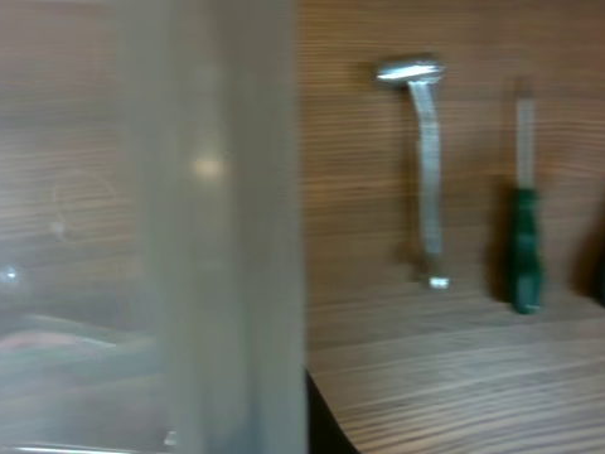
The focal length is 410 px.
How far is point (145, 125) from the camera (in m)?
0.201
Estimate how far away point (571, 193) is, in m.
0.251
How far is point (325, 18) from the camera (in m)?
0.213
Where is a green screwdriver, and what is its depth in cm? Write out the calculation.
Pixel: (524, 270)
Opposite edges: (524, 81), (524, 313)
Size in pixels = 313 - 81 = 232 px
Real size ≈ 13.5 cm
Distance from the camera = focal length × real size / size in pixels = 410 × 13.5 / 232 = 23.9 cm
